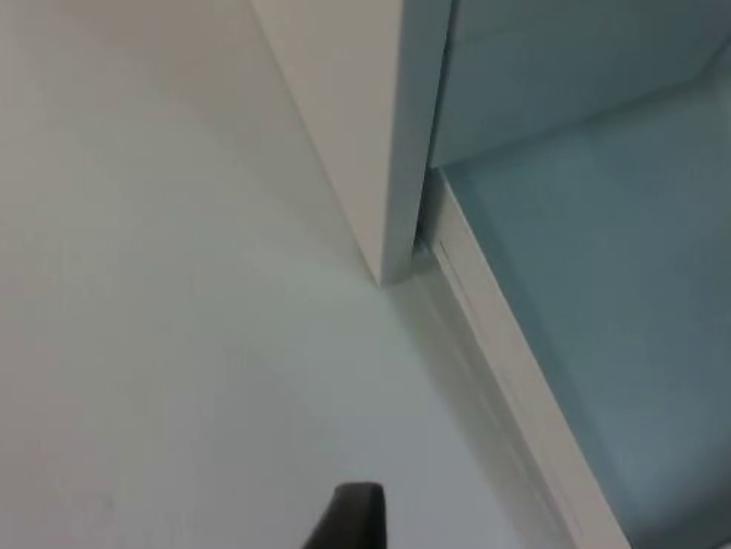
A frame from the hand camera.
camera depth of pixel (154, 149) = 46.5 cm
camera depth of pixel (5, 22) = 49.7 cm
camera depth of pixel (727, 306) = 42.8 cm
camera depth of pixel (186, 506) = 39.1 cm
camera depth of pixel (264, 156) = 46.4 cm
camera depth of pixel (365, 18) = 27.0 cm
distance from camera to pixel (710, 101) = 46.2 cm
